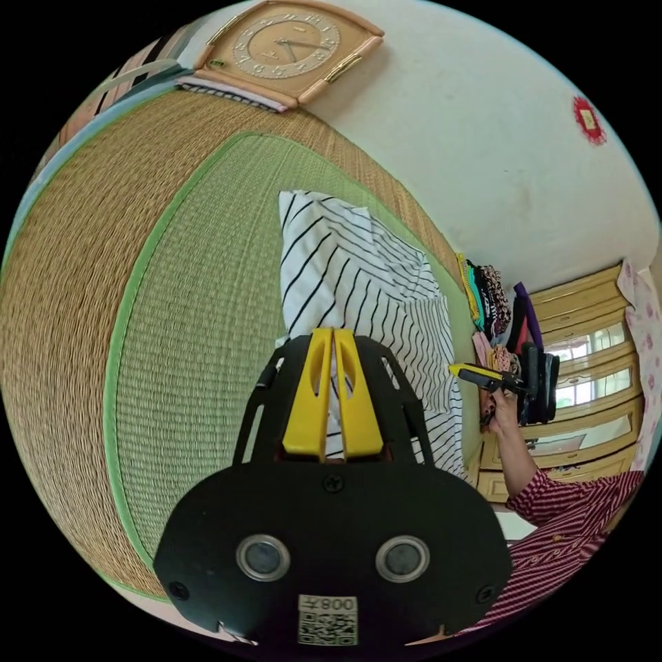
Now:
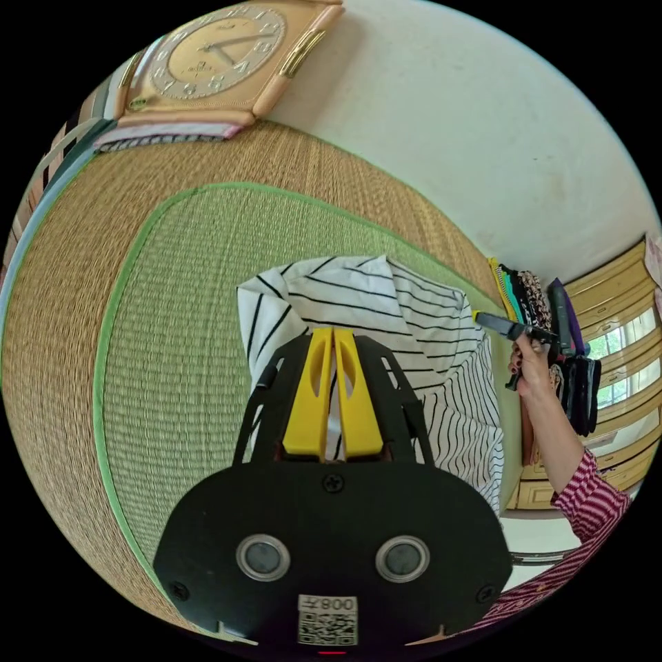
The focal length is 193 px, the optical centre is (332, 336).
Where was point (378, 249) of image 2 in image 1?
[364, 203]
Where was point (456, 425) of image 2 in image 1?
[414, 331]
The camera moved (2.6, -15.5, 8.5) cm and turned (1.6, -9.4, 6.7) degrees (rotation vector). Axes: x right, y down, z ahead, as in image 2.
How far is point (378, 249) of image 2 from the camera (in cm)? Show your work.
Match in image 1: (364, 203)
Lens distortion: too large to triangulate
Depth: about 25.4 cm
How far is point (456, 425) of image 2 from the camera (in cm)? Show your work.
Match in image 1: (414, 331)
Lens distortion: too large to triangulate
Depth: about 23.4 cm
